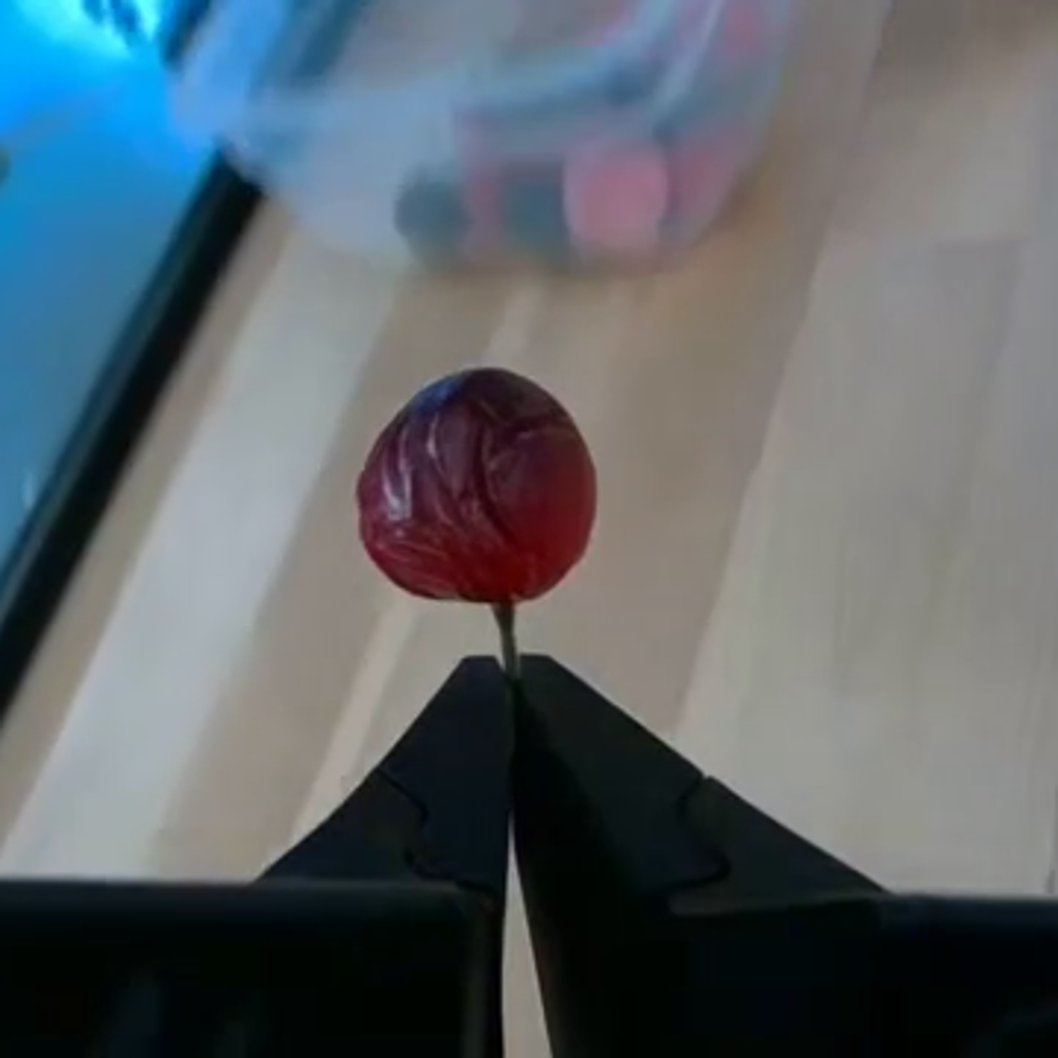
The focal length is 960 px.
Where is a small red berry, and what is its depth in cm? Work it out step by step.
Position in the image: (477, 486)
Opposite edges: (394, 581), (566, 408)
Size in the image = sqrt((566 - 394)^2 + (581 - 408)^2) = 244 px
Physical size: about 2.7 cm
Depth = focal length * physical size / size in the image = 960 * 2.7 / 244 = 10.6 cm
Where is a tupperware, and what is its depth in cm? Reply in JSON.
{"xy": [501, 133], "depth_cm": 24.5}
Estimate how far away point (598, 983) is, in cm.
7.0
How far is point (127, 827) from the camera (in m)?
0.298
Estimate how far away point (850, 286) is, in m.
0.252
